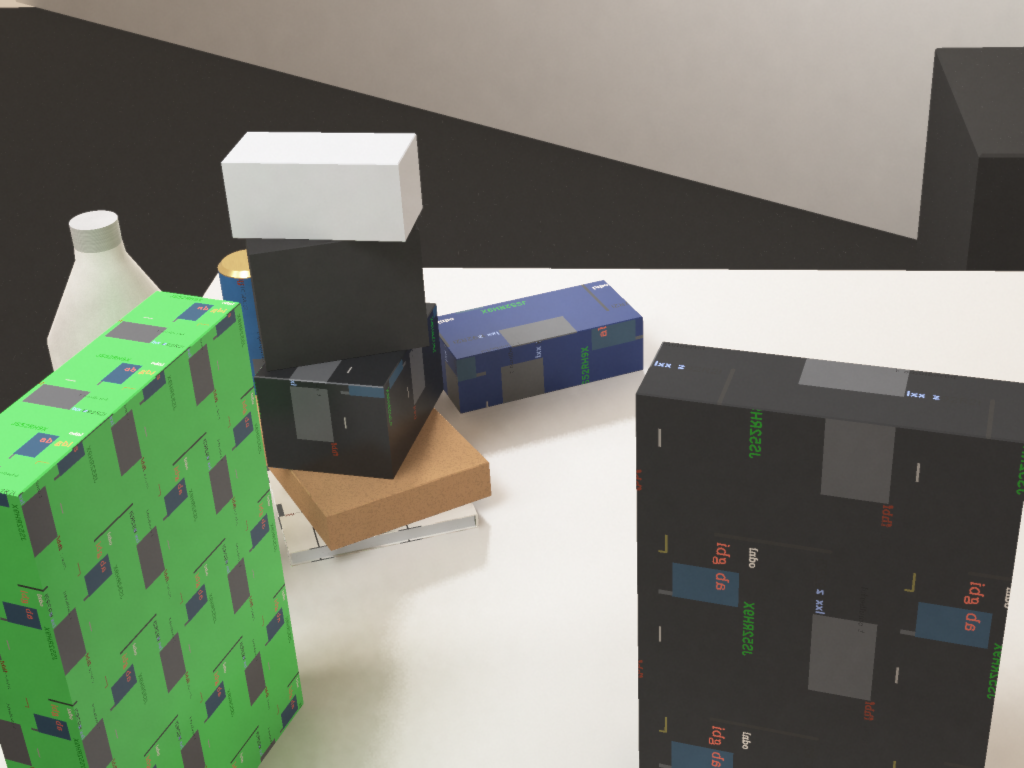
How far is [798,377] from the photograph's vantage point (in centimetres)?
77.6

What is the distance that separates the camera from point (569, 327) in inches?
52.51

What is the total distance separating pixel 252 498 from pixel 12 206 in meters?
3.214

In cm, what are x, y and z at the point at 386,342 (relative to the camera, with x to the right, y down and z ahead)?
(-9.6, -3.2, 115.2)

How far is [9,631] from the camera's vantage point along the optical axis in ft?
2.445

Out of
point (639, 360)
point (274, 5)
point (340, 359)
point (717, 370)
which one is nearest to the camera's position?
point (717, 370)

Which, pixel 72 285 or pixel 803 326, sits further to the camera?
pixel 803 326

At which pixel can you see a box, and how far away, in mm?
(538, 345), 1318 mm

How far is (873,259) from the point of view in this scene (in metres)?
3.345

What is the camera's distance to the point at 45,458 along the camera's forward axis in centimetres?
71.8

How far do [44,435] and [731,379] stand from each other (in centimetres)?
34.7

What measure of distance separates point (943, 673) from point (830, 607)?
2.71 inches

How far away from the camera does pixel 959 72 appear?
238.4 centimetres

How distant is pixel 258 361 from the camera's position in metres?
1.324

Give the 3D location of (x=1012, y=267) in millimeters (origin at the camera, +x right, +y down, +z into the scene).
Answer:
(723, -168, 2164)

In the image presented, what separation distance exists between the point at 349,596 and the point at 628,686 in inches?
8.90

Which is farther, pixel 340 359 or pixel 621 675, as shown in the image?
pixel 340 359

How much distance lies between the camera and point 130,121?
4.378 metres
